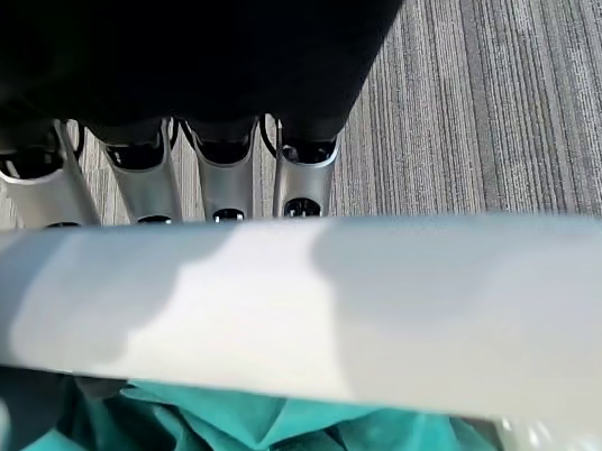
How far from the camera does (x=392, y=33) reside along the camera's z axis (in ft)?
2.300

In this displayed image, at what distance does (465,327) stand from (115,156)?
0.114 m

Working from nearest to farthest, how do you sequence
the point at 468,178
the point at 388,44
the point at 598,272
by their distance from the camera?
1. the point at 598,272
2. the point at 468,178
3. the point at 388,44

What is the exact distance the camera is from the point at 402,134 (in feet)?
2.266

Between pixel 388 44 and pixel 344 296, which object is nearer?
pixel 344 296

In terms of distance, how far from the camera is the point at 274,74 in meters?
0.075

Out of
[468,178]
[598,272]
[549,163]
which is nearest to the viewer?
[598,272]

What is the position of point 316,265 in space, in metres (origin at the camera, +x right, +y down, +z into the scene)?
(0.003, 0.008, 0.072)

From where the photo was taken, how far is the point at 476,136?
0.625 metres

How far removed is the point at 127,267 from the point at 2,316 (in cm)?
3.8

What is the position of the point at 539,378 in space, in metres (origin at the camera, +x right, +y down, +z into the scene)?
(0.043, 0.028, 0.065)

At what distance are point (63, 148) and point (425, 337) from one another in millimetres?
112

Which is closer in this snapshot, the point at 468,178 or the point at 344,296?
the point at 344,296

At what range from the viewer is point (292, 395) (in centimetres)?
8.0

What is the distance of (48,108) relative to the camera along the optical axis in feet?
0.237

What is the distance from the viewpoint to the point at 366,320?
6.8 centimetres

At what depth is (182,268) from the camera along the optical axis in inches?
3.06

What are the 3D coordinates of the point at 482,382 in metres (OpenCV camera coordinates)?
(0.034, 0.029, 0.067)

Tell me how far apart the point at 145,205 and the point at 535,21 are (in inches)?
27.36

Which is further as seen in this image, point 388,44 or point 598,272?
point 388,44

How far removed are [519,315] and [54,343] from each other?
0.338 feet

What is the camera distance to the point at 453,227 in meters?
0.072

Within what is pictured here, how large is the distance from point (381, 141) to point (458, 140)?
0.460 ft
